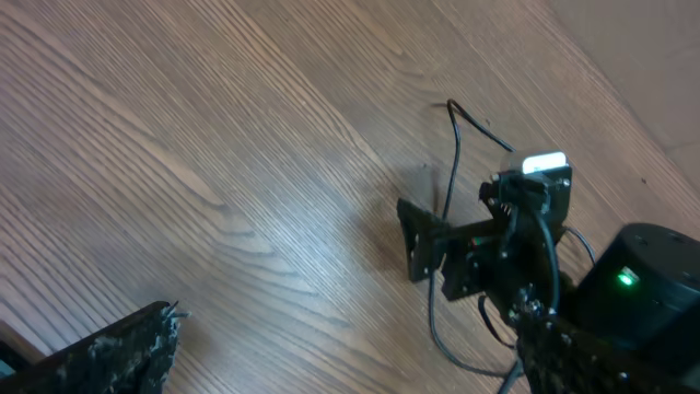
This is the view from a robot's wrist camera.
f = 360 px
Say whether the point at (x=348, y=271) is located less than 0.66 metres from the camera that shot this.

Yes.

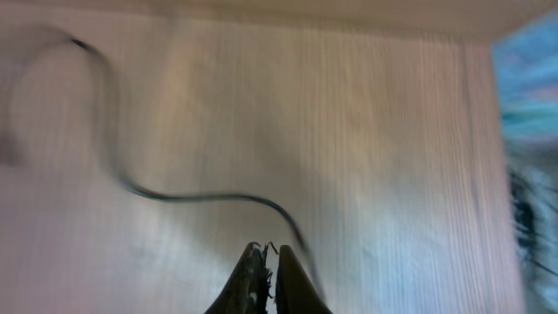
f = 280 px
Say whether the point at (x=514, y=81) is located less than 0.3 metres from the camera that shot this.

No.

